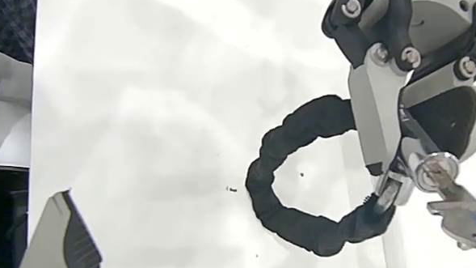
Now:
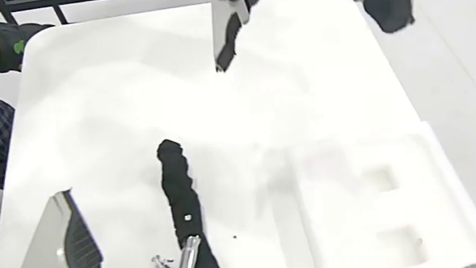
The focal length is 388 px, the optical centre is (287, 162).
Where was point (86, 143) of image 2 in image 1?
[131, 31]
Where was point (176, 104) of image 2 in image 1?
[241, 0]
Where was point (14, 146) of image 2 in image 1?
[40, 17]
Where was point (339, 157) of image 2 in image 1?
hidden
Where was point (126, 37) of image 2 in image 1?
out of view
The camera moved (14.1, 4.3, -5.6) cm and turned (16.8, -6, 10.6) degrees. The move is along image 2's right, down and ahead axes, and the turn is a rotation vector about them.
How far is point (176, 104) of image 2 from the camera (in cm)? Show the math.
Match in image 1: (241, 0)
Lens distortion: small
With the camera's turn undone = (241, 0) rotated by (-16.8, 6, -10.6) degrees = (267, 129)
Disparity in x = 267 - 176 = 91 px
Pixels from centre = 267 - 287 = -20 px
Depth = (focal length · move right - pixels from centre · move ahead) / disparity = (388 · 14.1 - (-20) · (-5.6)) / 91 = (5470.8 - 112) / 91 = 5358.8 / 91 = 58.9 cm
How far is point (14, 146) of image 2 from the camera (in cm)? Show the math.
Match in image 1: (40, 17)
Lens distortion: small
With the camera's turn undone = (40, 17) rotated by (-16.8, 6, -10.6) degrees = (93, 180)
Disparity in x = 93 - 14 = 79 px
Pixels from centre = 93 - 287 = -194 px
Depth = (focal length · move right - pixels from centre · move ahead) / disparity = (388 · 14.1 - (-194) · (-5.6)) / 79 = (5470.8 - 1086.4) / 79 = 4384.4 / 79 = 55.5 cm
